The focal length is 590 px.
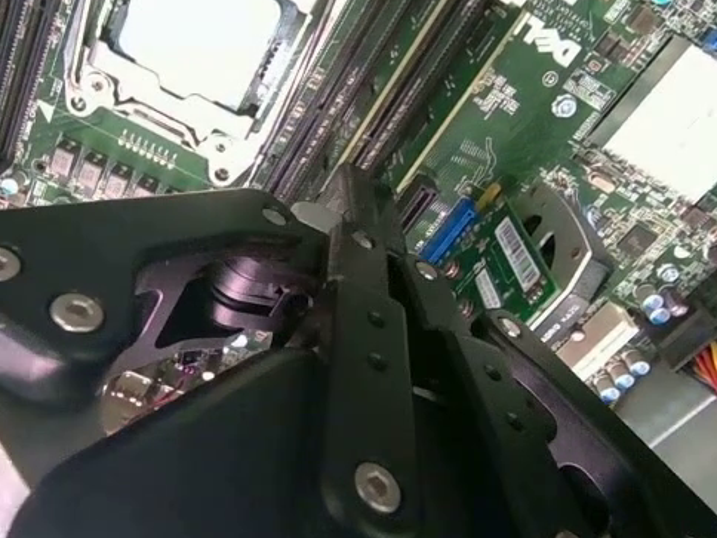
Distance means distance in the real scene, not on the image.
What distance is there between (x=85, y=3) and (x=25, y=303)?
14.8cm

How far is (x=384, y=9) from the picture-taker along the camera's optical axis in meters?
0.183

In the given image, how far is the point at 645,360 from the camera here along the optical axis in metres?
0.263

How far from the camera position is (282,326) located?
118 millimetres

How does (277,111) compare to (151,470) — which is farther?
(277,111)

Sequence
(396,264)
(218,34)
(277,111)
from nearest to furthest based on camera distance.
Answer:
1. (396,264)
2. (218,34)
3. (277,111)

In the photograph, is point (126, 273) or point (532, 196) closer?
point (126, 273)

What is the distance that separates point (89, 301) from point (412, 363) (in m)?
0.061

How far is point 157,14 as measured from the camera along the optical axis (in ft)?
0.577

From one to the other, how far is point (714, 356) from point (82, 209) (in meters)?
0.235

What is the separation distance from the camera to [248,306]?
115 mm

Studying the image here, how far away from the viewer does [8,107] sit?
19.4 centimetres

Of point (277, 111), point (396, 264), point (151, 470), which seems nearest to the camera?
point (151, 470)

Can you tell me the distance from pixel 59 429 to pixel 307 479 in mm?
30

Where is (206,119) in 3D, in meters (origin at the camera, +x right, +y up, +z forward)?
(-0.052, 0.052, 0.197)

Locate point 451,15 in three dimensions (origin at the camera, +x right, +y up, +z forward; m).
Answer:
(0.029, 0.080, 0.183)

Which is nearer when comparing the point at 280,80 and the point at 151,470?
the point at 151,470

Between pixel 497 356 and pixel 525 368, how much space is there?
0.015m

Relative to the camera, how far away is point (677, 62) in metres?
0.187

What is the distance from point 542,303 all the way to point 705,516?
73mm

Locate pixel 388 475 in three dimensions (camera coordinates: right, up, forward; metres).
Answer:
(0.003, -0.024, 0.069)

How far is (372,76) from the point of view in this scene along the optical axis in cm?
19.5

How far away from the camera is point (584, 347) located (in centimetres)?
25.4
